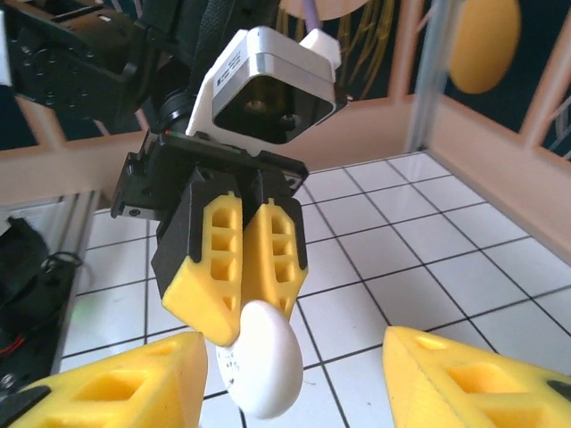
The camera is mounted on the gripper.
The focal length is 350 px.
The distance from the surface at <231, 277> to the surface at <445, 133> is seven hundred seventy millimetres.
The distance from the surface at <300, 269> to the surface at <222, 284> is forty-four millimetres.
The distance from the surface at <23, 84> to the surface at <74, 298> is three hundred seventy-nine millimetres.
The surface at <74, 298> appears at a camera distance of four hundred ninety-six millimetres.
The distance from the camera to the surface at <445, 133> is seven hundred eighty-four millimetres.
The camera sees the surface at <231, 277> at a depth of one hundred fifty millimetres.
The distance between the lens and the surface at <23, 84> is two hundred five millimetres.
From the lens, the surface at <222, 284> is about one hundred forty-five millimetres away.
